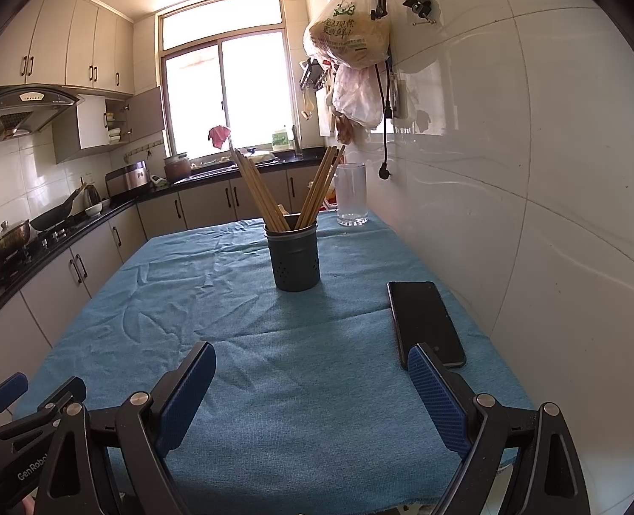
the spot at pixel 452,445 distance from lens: 5.8cm
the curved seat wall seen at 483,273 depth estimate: curved seat wall not found
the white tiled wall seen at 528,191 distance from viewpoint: 28.2cm
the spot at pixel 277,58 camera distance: 173.0cm
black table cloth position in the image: no black table cloth in this image
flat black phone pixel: 426,320
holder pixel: 296,256
